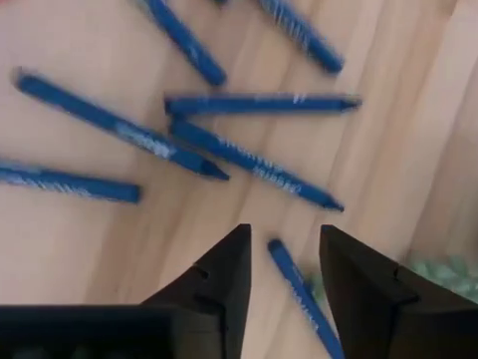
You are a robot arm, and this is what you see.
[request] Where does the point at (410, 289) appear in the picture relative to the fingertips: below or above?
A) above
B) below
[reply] B) below
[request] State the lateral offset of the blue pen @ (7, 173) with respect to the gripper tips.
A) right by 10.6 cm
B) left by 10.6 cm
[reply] B) left by 10.6 cm
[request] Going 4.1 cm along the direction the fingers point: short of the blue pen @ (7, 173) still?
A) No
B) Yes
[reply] A) No
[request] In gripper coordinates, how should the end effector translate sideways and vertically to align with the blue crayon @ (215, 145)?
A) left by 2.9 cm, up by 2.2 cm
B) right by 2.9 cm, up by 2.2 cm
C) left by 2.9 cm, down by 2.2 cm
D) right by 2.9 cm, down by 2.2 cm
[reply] A) left by 2.9 cm, up by 2.2 cm
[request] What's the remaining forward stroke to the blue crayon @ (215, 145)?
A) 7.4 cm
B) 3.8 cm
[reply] B) 3.8 cm
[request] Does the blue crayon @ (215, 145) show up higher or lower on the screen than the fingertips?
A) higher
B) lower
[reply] A) higher
